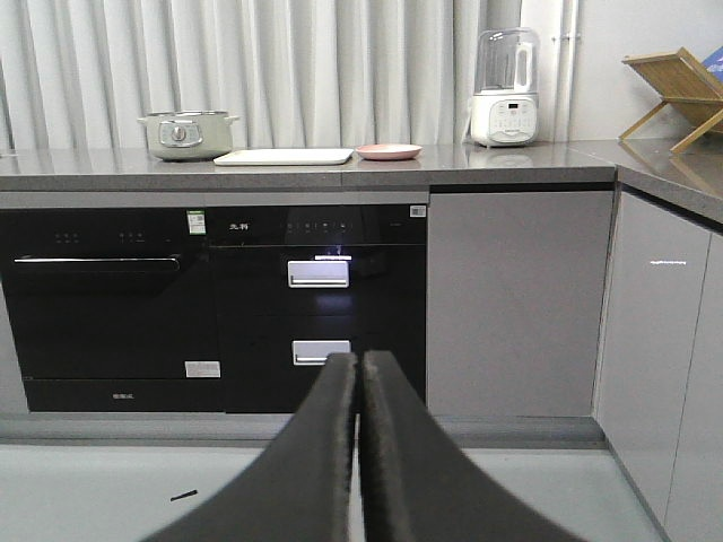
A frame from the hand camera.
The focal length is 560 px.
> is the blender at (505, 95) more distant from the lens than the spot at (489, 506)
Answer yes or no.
Yes.
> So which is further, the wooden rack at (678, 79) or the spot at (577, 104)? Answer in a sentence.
Ranking the wooden rack at (678, 79) and the spot at (577, 104) by depth, the farther comes out as the spot at (577, 104).
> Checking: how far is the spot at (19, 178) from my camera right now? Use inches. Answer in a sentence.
The camera sees the spot at (19, 178) at a depth of 58.4 inches.
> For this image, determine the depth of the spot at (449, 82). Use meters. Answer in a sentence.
Looking through the camera, the spot at (449, 82) is about 1.967 meters away.
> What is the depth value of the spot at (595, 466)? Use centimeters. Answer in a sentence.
Relative to the camera, the spot at (595, 466) sits at a depth of 158.3 centimeters.
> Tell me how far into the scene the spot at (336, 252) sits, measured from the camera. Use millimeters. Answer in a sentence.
The distance from the camera to the spot at (336, 252) is 1515 millimeters.
